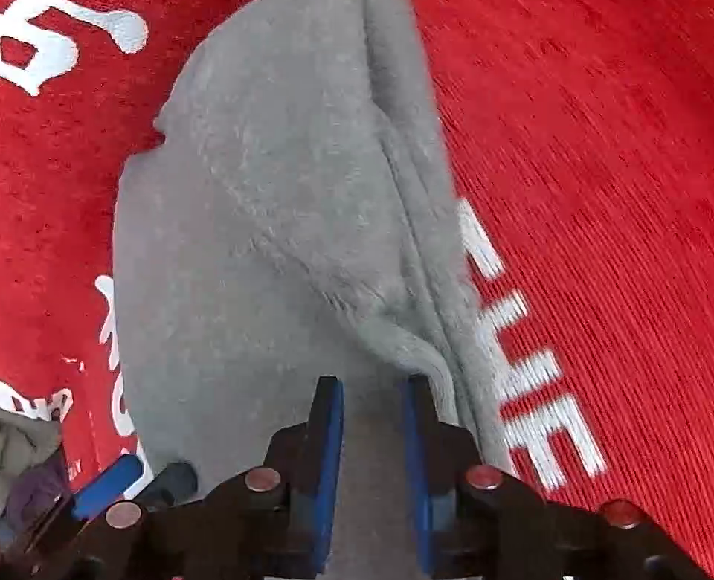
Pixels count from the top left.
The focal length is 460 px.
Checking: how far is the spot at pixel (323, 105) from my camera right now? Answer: The spot at pixel (323, 105) appears at a camera distance of 14.4 centimetres.
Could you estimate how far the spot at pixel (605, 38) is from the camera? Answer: From where the picture was taken, the spot at pixel (605, 38) is about 13.0 centimetres away.
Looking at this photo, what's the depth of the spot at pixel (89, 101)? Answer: The camera is separated from the spot at pixel (89, 101) by 23.6 centimetres.
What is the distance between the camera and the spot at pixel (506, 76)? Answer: The z-distance from the camera to the spot at pixel (506, 76) is 15.2 centimetres.
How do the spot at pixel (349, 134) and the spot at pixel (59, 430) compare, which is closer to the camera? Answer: Between the spot at pixel (349, 134) and the spot at pixel (59, 430), the lens is nearest to the spot at pixel (349, 134).
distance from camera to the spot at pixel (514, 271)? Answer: The spot at pixel (514, 271) lies at roughly 14.0 centimetres from the camera.
